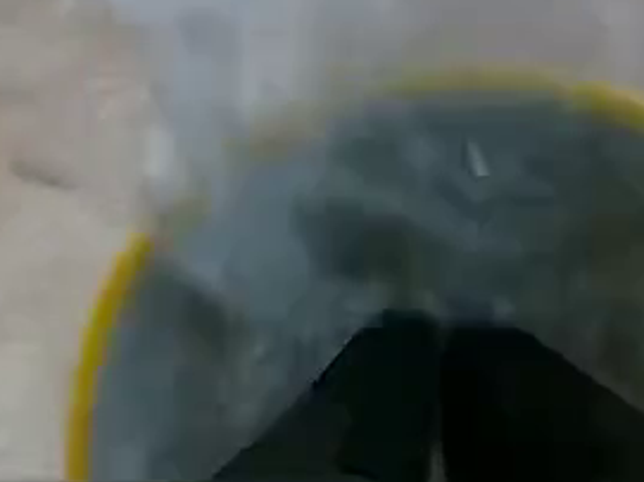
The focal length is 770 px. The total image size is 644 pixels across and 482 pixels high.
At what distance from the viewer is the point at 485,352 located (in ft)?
0.27

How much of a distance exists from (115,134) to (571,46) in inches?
4.53

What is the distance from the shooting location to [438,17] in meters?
0.18

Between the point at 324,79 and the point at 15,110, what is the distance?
8.1 centimetres

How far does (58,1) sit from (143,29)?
0.076ft

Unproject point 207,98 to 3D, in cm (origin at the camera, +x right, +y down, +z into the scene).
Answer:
(-2.8, -3.6, 19.4)

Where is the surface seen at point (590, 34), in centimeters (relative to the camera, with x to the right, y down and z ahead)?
(6.2, -4.8, 17.1)

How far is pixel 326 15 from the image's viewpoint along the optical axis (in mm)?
186

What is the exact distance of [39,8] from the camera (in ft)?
0.65

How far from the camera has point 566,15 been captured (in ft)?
0.56

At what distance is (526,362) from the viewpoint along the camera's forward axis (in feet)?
0.26

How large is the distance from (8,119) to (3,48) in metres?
0.02

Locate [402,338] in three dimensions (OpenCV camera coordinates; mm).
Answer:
(9, 11, 87)

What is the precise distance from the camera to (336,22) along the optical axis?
0.609 ft

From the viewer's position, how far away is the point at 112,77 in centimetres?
19.8

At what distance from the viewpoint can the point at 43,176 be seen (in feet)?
0.67

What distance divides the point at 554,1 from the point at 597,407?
12.9cm
